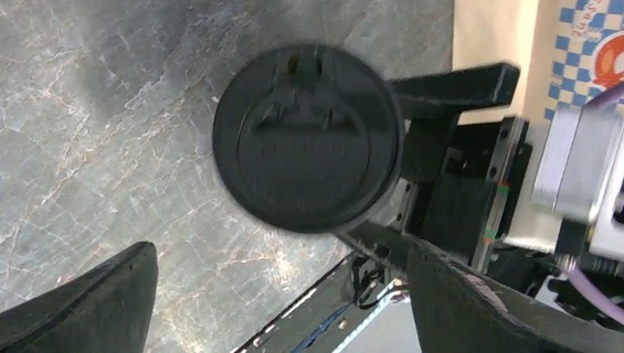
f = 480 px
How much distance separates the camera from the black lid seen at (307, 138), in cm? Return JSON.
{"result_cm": 21.0}
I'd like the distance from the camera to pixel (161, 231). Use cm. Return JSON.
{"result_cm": 30.7}
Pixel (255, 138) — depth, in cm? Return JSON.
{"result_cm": 21.2}
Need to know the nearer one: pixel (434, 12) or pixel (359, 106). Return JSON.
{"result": "pixel (359, 106)"}
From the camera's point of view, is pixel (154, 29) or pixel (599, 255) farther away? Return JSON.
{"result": "pixel (154, 29)"}
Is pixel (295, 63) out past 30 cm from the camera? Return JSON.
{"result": false}
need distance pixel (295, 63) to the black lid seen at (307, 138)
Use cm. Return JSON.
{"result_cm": 3.3}
